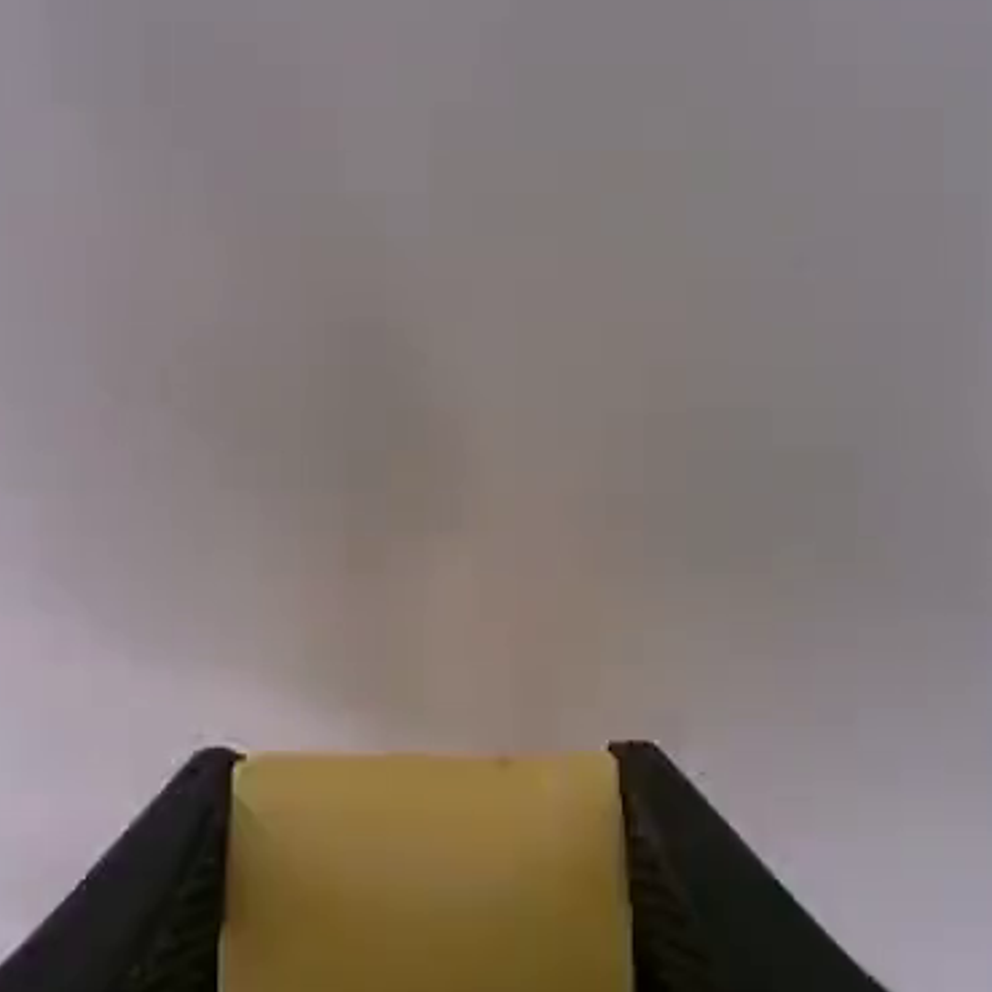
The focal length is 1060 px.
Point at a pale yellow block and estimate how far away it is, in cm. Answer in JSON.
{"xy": [419, 902], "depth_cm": 8.1}
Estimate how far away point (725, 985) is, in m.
0.063
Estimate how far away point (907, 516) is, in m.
0.106
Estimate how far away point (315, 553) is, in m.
0.123
